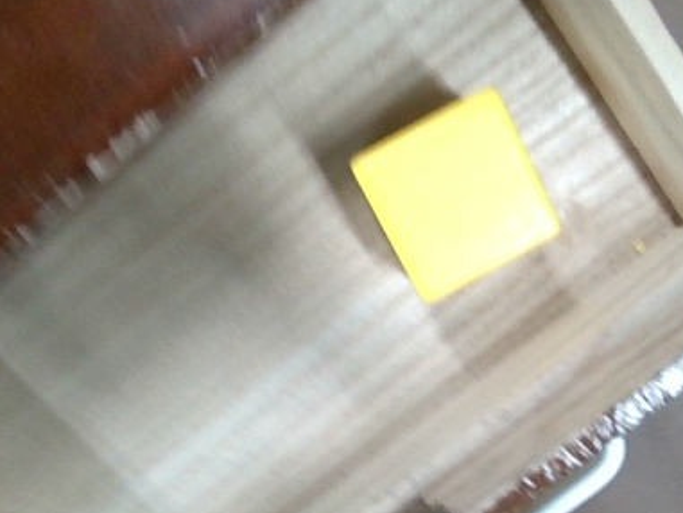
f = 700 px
Input: left or right: which way does the yellow block at <454, 191> go to reach the drawer at <207, 393>? Answer in JSON.
Output: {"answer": "left"}
Input: Answer down or up: on screen, which way is the drawer at <207, 393> from the yellow block at <454, 191>? Answer in JSON.
Output: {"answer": "down"}
Input: Please say whether the yellow block at <454, 191> is narrow enough for gripper fingers that open to 100 mm. Answer in JSON.
Output: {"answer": true}
